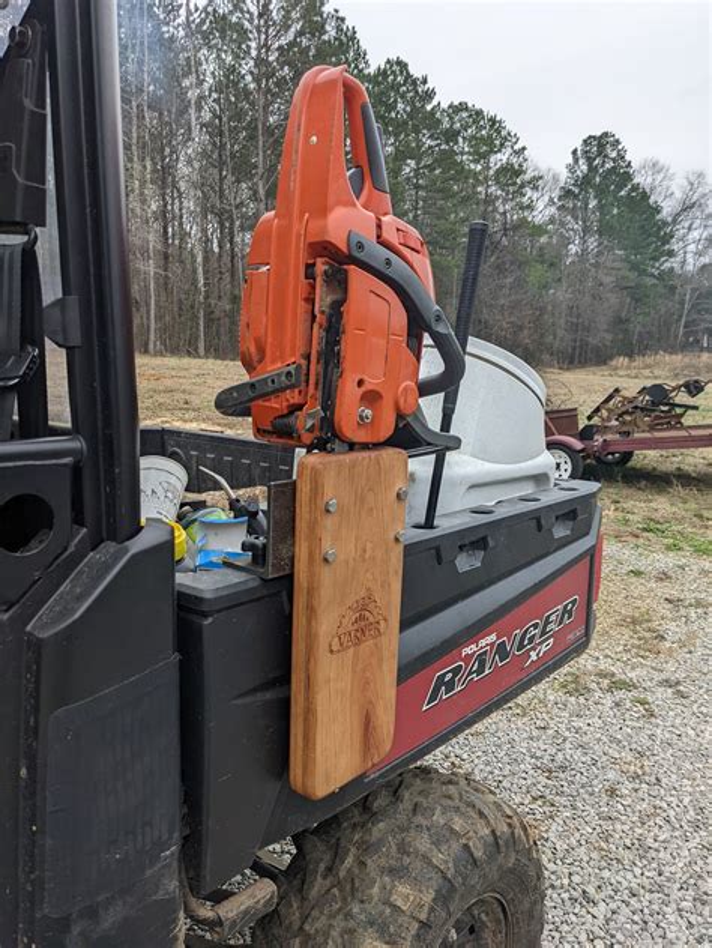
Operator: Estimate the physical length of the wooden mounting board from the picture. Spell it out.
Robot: forty-four centimetres
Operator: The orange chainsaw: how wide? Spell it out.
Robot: twenty-four centimetres
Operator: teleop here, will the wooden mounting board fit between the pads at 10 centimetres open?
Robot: no
